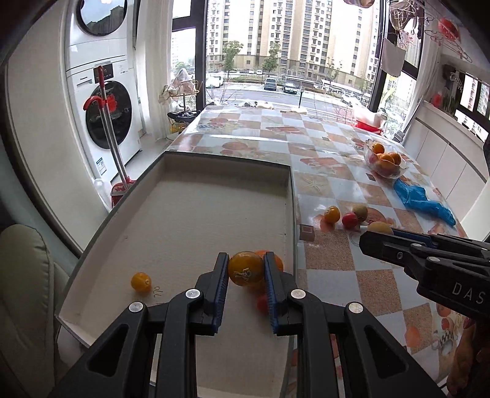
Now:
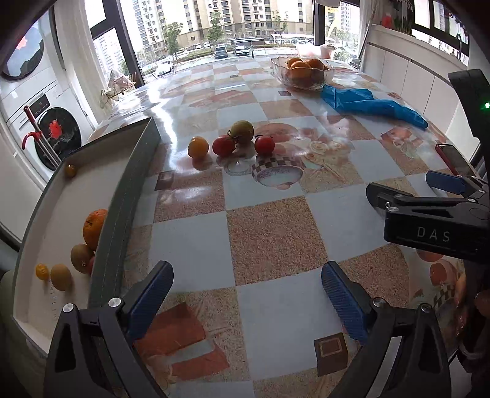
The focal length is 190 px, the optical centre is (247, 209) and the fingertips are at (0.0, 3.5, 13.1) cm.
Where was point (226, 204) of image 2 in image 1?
[354, 266]
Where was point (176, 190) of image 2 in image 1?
[319, 245]
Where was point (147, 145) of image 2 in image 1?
[292, 194]
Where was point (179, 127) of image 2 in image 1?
[298, 181]
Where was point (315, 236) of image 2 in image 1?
[396, 294]
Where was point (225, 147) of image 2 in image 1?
[351, 222]
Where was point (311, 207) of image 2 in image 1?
[395, 277]
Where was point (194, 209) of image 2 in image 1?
[336, 265]
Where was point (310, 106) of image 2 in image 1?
[389, 196]
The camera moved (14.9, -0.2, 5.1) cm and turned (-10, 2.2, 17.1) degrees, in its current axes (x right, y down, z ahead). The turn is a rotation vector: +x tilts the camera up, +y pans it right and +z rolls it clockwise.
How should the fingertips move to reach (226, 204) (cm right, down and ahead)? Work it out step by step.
In image 1: (354, 266)
Lens distortion: too large to triangulate
Estimated depth ≈ 15.4 cm
Right of the camera = (x − centre x) × depth ÷ focal length = (226 − 247) × 15.4 ÷ 190 = -1.7 cm
Down from the camera = (y − centre y) × depth ÷ focal length = (204 − 209) × 15.4 ÷ 190 = -0.4 cm
From the fingertips = (right, down, depth) − fingertips = (-1.7, -0.4, 15.4) − (0.0, 3.5, 13.1) = (-1.7, -3.9, 2.3) cm
Between the fingers? no
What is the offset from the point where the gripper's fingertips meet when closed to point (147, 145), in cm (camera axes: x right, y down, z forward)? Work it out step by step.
In image 1: (292, 194)
Lens distortion: too large to triangulate
Estimated depth ≈ 19.1 cm
Right of the camera ≈ -11.7 cm
Down from the camera ≈ -7.6 cm
From the fingertips = (right, down, depth) − fingertips = (-11.7, -7.6, 19.1) − (0.0, 3.5, 13.1) = (-11.7, -11.1, 6.0) cm
Between the fingers? no
